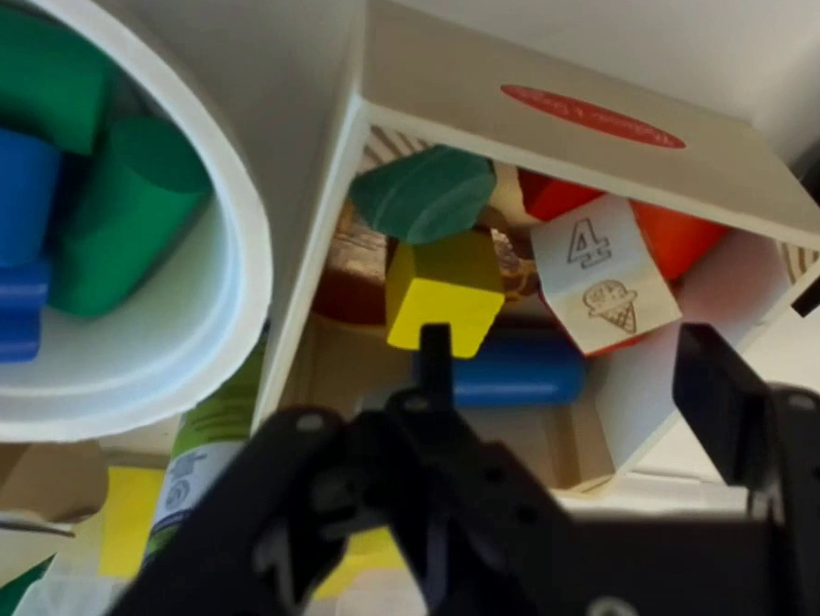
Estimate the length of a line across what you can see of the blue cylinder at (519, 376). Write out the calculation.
Physical span ≈ 2.7 cm
Endpoints: (519, 328), (519, 405)
Span in the image = 405 − 328 = 77 px
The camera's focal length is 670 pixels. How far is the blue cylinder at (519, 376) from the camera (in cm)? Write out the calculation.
Depth = focal length × physical span ÷ span in the image = 670 × 2.7 ÷ 77 = 23.5 cm
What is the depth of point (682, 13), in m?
0.187
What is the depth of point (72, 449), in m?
0.226
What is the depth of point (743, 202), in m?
0.160
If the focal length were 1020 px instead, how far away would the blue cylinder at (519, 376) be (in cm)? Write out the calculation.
Depth = focal length × physical span ÷ span in the image = 1020 × 2.7 ÷ 77 = 35.8 cm
